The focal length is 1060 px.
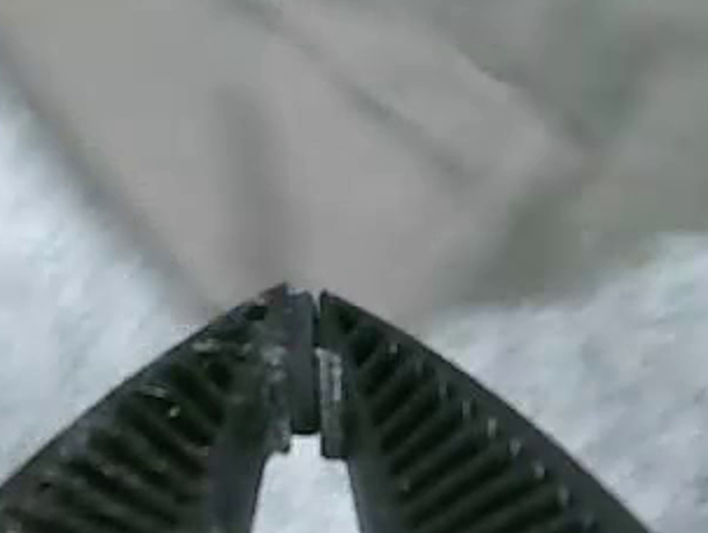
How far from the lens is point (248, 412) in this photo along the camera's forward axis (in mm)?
114

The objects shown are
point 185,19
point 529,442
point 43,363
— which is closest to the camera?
point 529,442

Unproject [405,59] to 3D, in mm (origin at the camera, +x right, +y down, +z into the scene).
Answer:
(10, -40, 200)

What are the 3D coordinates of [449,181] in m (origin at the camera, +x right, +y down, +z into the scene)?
(0.019, -0.017, 0.212)

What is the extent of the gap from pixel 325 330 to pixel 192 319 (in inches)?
3.94

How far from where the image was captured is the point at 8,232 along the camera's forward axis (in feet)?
0.706

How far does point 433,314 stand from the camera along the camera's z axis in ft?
0.742

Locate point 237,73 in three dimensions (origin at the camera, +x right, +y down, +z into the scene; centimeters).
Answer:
(-2.2, -3.7, 20.1)

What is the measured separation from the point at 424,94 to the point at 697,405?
0.097 meters

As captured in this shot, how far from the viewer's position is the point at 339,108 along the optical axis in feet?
0.672

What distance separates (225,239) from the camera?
217mm

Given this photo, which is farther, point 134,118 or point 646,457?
point 646,457

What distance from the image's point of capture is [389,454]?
10.8cm

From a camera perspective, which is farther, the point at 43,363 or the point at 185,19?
the point at 43,363

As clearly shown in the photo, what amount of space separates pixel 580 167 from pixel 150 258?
0.089 meters

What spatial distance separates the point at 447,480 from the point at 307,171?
0.117 metres

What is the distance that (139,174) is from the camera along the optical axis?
0.210 m

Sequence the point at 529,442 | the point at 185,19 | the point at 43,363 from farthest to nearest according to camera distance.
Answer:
the point at 43,363 > the point at 185,19 > the point at 529,442

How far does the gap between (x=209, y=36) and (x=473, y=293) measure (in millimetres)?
77

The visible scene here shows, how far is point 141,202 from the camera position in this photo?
21.3cm

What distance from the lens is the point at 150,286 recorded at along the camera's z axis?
221mm

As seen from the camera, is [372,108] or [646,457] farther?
[646,457]

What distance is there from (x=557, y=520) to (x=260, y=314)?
50 millimetres
